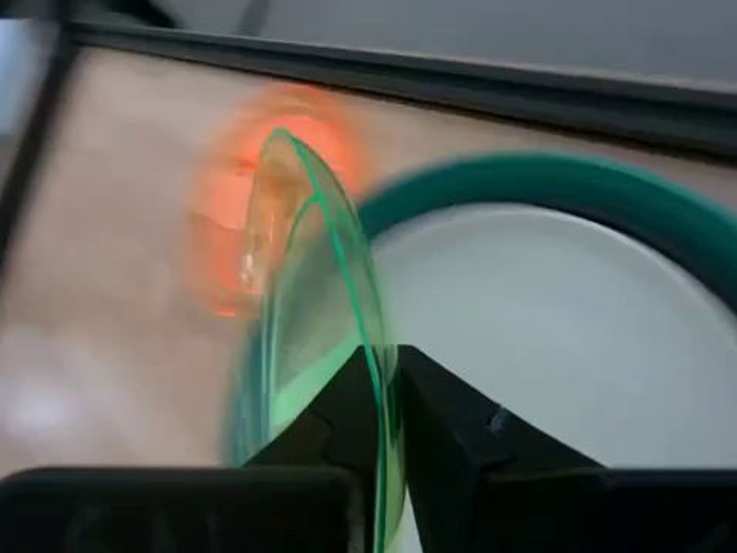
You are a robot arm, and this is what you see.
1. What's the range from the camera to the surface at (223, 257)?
351 millimeters
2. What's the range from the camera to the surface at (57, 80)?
582 millimeters
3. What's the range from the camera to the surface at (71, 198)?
522 millimeters
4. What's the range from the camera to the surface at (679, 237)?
163 millimeters
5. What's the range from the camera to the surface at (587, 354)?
181 millimeters
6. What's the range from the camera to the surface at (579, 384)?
181 millimeters
